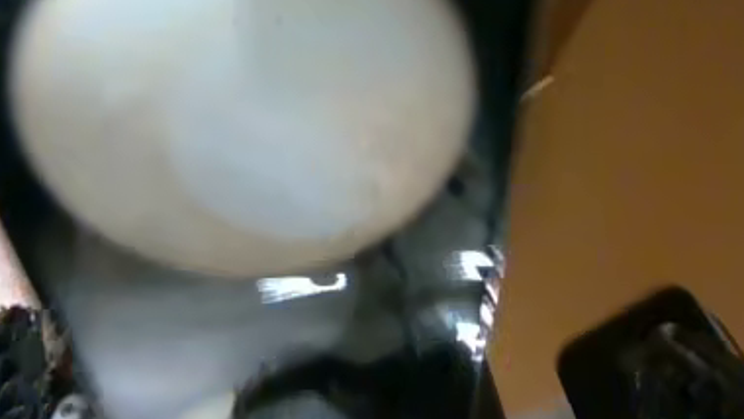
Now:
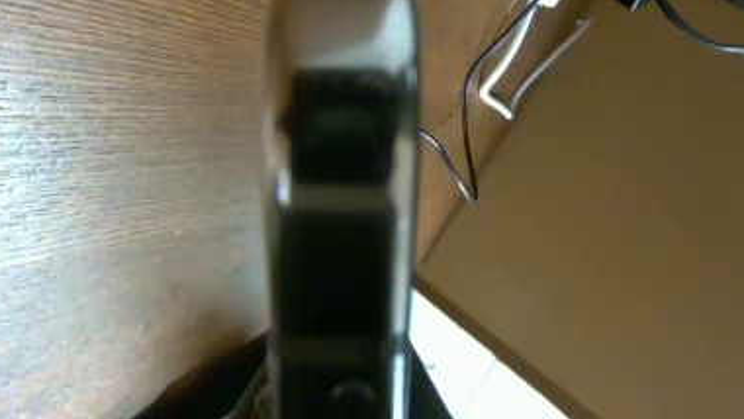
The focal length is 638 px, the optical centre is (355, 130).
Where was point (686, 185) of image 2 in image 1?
[638, 237]
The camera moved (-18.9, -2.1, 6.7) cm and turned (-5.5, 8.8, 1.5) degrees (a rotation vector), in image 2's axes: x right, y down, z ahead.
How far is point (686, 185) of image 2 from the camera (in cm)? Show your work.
Same point in image 1: (638, 237)
Lens distortion: small
Without the rotation = (638, 237) rotated by (5.5, -8.8, -1.5) degrees = (527, 165)
Shift in x = 527 - 686 = -159 px
Pixels from centre = 527 - 355 = 172 px
Depth = (focal length · move right - pixels from centre · move ahead) / shift = (638 · (-18.9) - 172 · 6.7) / (-159) = (-12058.2 - 1152.4) / (-159) = -13210.6 / (-159) = 83.1 cm
